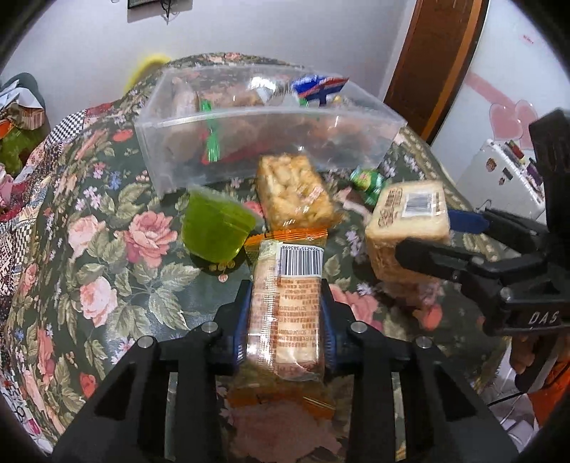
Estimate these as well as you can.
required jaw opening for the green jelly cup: 0.04 m
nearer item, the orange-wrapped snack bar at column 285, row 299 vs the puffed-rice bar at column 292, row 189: the orange-wrapped snack bar
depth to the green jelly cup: 0.13 m
